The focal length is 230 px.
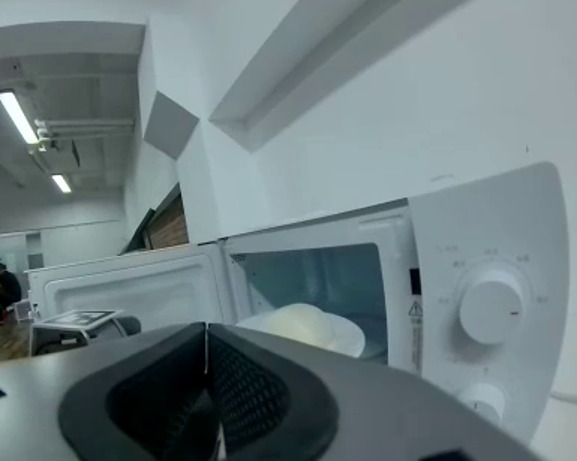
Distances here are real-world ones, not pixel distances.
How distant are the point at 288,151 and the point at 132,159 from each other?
3.270 meters

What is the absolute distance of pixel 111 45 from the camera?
0.724 m

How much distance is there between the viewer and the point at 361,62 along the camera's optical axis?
19.50 inches

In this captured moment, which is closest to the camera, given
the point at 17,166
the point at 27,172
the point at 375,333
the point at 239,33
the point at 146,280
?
the point at 146,280

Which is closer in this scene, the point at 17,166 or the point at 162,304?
the point at 162,304

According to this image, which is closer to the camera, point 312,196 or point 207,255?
point 207,255

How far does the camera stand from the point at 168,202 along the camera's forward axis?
1.714 metres

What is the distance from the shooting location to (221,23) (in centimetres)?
59.7

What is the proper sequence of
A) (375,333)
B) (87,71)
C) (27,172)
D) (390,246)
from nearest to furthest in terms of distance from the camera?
(390,246), (375,333), (87,71), (27,172)

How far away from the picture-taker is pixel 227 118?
82.1cm

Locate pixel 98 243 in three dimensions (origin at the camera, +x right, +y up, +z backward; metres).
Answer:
(-4.157, -0.364, -3.866)

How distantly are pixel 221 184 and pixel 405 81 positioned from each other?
0.625 meters

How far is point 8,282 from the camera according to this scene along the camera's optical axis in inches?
85.32

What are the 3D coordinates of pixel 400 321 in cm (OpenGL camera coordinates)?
(10.4, -8.0, -20.3)

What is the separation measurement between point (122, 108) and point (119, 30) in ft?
7.704

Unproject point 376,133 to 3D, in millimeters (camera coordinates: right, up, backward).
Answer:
(217, 219, -524)

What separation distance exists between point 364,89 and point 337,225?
0.451m

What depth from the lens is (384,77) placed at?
47.2 cm

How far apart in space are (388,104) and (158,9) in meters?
1.171

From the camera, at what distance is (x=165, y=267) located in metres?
0.348

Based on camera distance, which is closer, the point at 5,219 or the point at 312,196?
the point at 312,196

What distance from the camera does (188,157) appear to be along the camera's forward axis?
3.004 ft

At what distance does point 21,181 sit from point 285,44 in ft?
20.327
